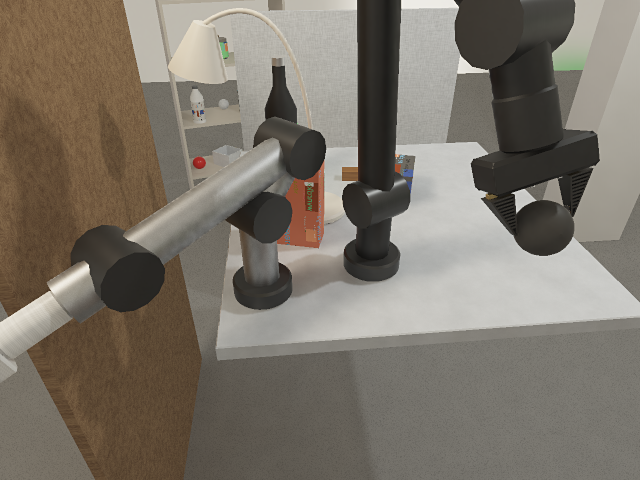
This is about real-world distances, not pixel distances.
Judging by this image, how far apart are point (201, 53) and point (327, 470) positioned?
125.1cm

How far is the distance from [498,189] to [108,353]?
776 mm

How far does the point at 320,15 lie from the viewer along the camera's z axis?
138.4 centimetres

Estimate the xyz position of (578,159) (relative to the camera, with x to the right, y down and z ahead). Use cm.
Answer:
(28.1, -8.8, 49.1)

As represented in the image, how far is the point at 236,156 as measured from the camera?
2.58 metres

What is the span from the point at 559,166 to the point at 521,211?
67mm

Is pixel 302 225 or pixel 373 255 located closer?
pixel 373 255

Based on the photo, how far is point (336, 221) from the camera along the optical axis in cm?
99.6

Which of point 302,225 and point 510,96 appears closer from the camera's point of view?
point 510,96

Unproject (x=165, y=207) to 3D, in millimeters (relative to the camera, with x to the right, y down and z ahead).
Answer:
(-199, -42, 581)

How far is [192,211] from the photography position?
58.0 cm

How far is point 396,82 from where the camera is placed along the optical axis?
66.7 cm

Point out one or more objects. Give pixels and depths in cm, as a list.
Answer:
- ball (544, 228): 50.6 cm

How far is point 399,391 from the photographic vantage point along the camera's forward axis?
5.484 feet

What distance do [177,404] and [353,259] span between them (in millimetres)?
887

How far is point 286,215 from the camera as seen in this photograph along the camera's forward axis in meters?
0.70

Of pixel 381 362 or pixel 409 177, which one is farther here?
pixel 381 362

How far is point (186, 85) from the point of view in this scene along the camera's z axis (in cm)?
510.4
